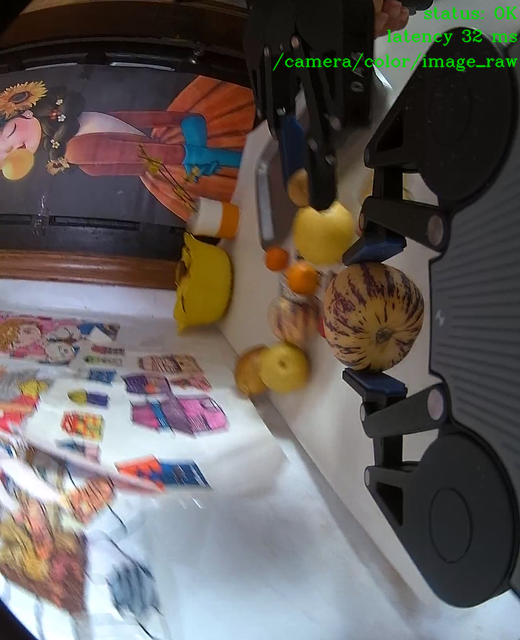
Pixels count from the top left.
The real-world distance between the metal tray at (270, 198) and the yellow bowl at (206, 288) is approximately 20 cm.
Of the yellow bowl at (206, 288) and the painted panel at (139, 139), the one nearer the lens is the yellow bowl.
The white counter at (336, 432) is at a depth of 23 cm.
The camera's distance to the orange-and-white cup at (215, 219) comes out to 55 cm.
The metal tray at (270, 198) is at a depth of 44 cm.
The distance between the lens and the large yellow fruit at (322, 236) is 23 cm.
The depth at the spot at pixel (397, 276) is 11 cm.
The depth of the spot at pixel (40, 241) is 66 cm.
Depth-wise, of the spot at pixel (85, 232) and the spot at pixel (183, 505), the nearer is the spot at pixel (183, 505).
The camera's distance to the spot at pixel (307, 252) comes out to 25 cm.
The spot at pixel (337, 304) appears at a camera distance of 12 cm.
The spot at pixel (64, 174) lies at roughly 65 cm from the camera.
